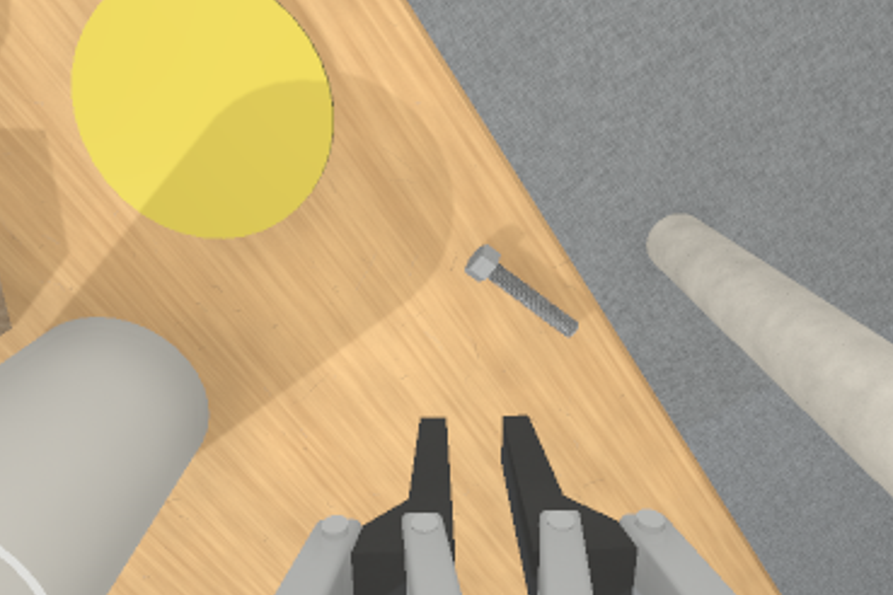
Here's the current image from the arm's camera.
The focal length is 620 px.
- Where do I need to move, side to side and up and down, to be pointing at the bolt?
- Right: 2.6 centimetres, up: 0.2 centimetres.
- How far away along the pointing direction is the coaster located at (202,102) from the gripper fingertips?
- 11.1 centimetres.
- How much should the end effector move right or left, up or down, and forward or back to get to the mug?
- Left: 12.7 centimetres, down: 2.8 centimetres, forward: 2.2 centimetres.
